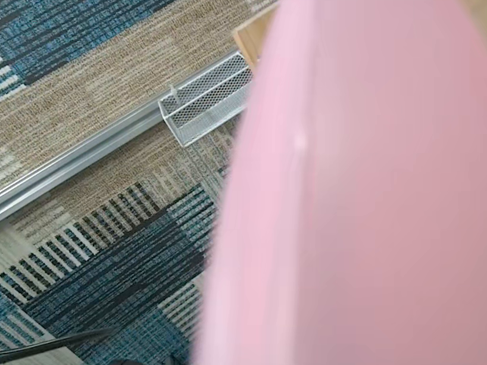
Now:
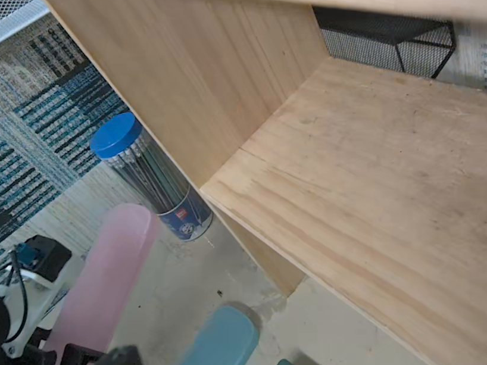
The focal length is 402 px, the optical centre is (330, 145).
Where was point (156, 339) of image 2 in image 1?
out of view
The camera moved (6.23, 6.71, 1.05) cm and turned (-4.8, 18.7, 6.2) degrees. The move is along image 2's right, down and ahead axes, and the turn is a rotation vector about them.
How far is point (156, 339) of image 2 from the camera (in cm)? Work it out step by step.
Same point in image 1: out of view, so can't triangulate
Depth by eye ≈ 55.0 cm
